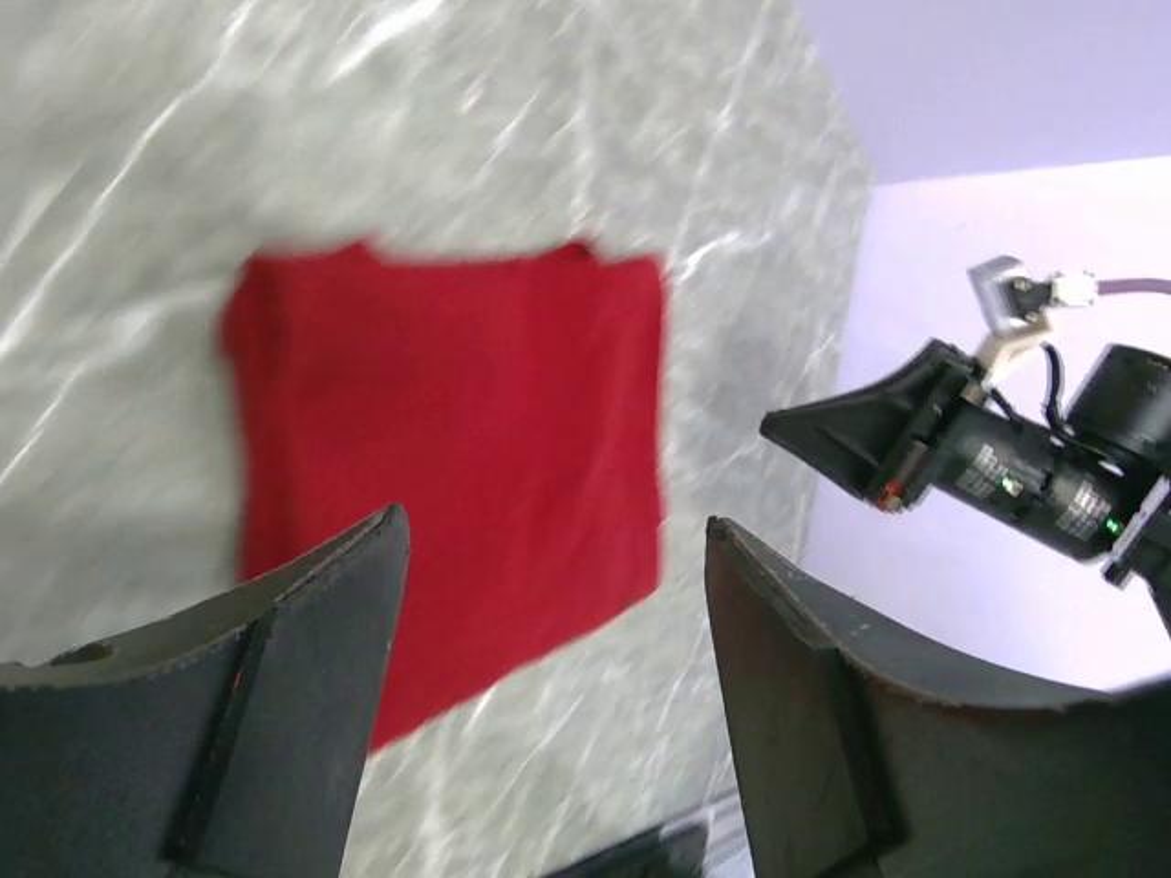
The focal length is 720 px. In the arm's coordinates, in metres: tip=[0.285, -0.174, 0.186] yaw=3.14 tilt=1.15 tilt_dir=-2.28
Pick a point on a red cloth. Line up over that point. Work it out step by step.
Red cloth: at (478, 394)
Going straight down, the gripper lands at: (163, 457)
Gap right in the picture ≈ 0.130 m
Gap up in the picture ≈ 0.018 m
Picture right, in the arm's axes = (cos(yaw), sin(yaw)) = (cos(3.14), sin(3.14)) = (-1.000, 0.002)
Picture up, in the arm's axes = (-sin(yaw), cos(yaw)) = (-0.002, -1.000)
Move = gap right × picture right + gap up × picture up = 0.130 × (-1.000, 0.002) + 0.018 × (-0.002, -1.000) = (-0.130, -0.018) m
Goal = tip + move = (0.285, -0.174) + (-0.130, -0.018) = (0.155, -0.192) m
Distance to move = √((-0.130)² + (-0.018)²) = 0.131 m
Already lined up (within 0.02 m)? 0.131 ≥ 0.02, so no
